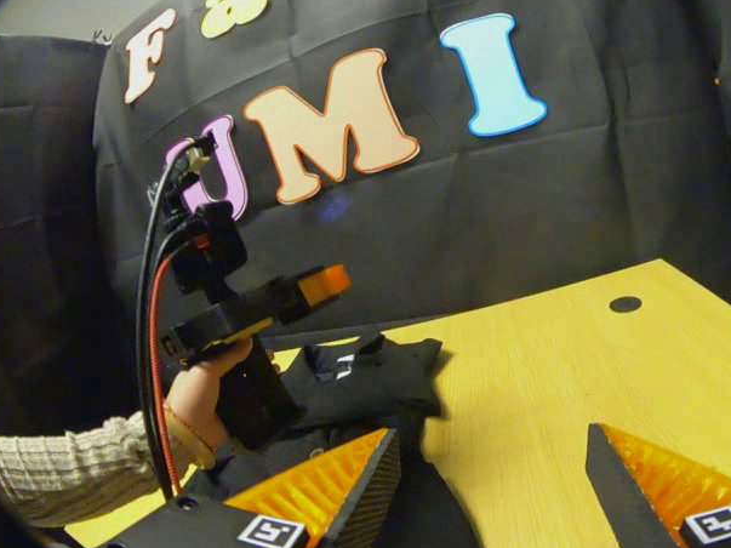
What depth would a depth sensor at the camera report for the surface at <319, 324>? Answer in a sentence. The photo places the surface at <319, 324> at a depth of 38.7 in.
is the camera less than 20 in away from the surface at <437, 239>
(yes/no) No
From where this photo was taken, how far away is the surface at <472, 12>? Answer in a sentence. The z-distance from the camera to the surface at <472, 12> is 25.7 in.
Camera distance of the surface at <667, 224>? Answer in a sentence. Seen from the camera, the surface at <667, 224> lies at a depth of 25.3 in.
